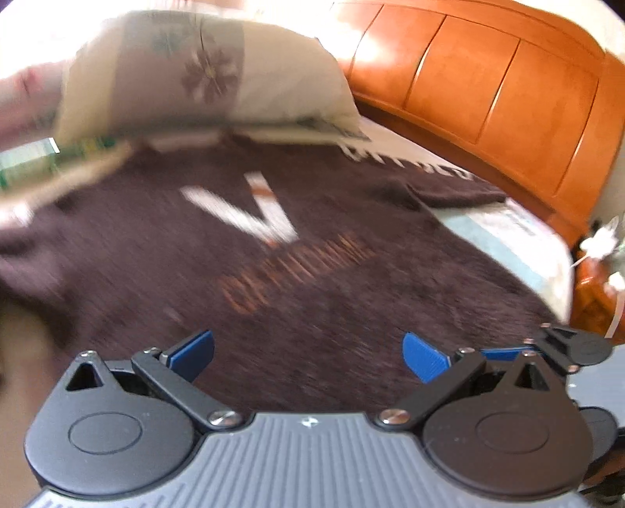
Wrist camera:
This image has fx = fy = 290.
- Estimate how far from the lens the spot at pixel column 172, row 380 is.
- 75 mm
- Estimate how far from the lens the spot at pixel column 147, row 269 is.
- 203 mm
- Camera-to-orange wooden headboard at column 488, row 86 range?
- 568 mm
- Along the viewing direction, how far away is the spot at pixel column 81, row 228?
- 211 mm
